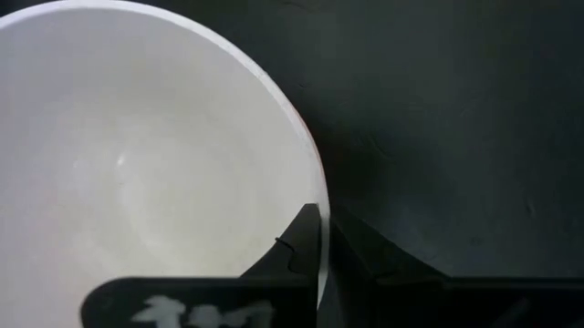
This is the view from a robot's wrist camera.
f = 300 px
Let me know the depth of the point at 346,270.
Depth: 76 mm.

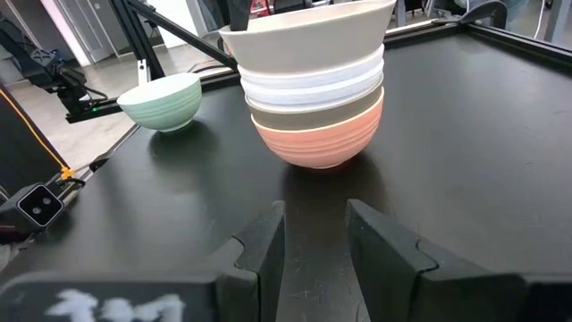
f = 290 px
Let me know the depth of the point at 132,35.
Depth: 644 mm.

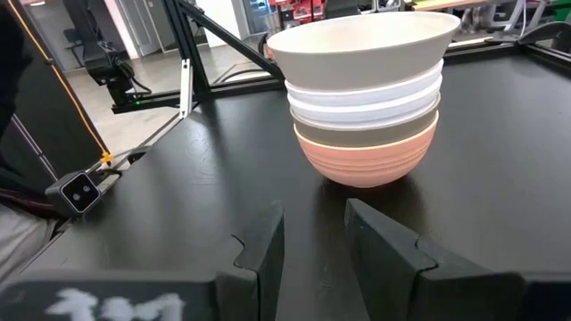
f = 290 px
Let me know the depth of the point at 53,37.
Depth: 4136 mm.

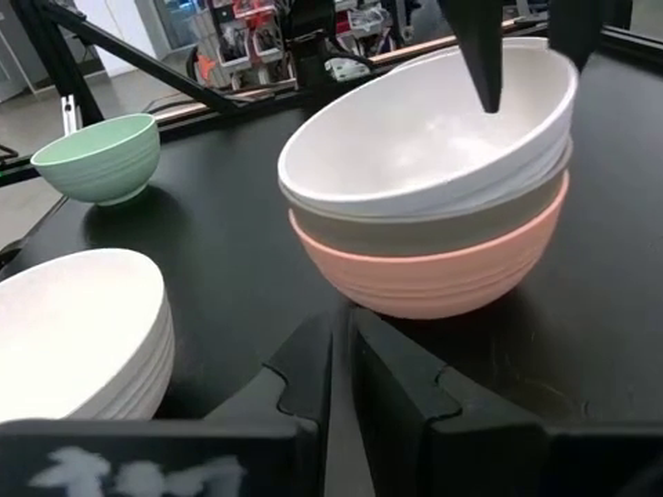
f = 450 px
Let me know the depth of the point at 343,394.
Depth: 244 mm.

